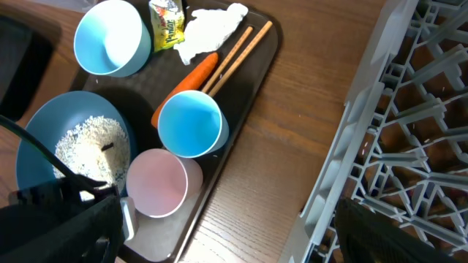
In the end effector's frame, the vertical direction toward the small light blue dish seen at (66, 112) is down.
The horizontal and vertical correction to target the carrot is 1.9 inches left and 0.1 inches up.
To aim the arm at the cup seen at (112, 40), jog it 7.9 inches left and 1.7 inches up.
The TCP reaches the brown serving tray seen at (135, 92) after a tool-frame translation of 6.2 inches left, 1.3 inches down and 11.8 inches forward.
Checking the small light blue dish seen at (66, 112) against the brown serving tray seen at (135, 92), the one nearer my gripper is the brown serving tray.
